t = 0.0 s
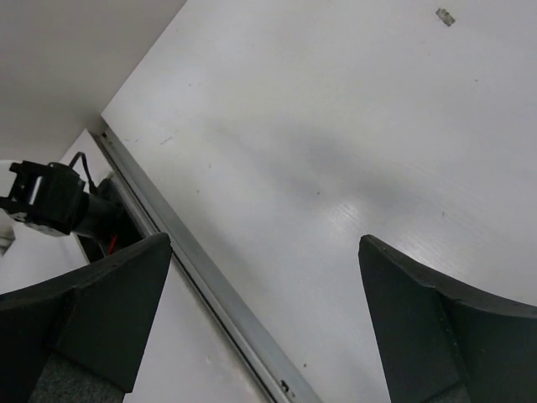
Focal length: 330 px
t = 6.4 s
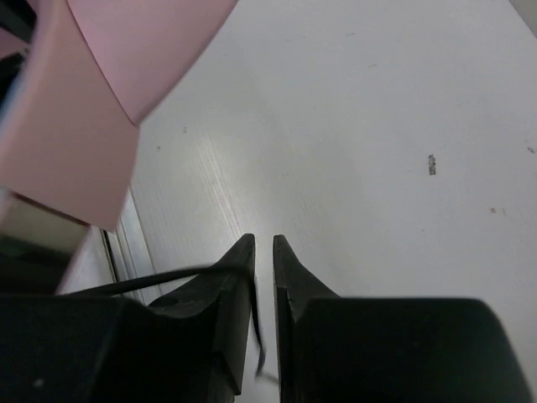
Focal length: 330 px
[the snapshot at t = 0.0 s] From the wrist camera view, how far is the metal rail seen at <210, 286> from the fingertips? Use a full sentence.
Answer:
The Euclidean distance from the gripper fingertips to the metal rail seen at <210, 286> is 26.6 centimeters.
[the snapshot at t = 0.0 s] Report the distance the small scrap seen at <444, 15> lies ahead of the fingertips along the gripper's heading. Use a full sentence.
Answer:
Only counting the approach direction, the small scrap seen at <444, 15> is forward of the fingertip plane by 30.9 centimeters.
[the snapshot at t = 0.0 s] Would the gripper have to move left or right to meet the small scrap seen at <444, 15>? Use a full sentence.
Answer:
To line up with the small scrap seen at <444, 15>, the gripper must shift right.
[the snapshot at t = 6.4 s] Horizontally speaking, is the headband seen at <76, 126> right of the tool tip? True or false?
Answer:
false
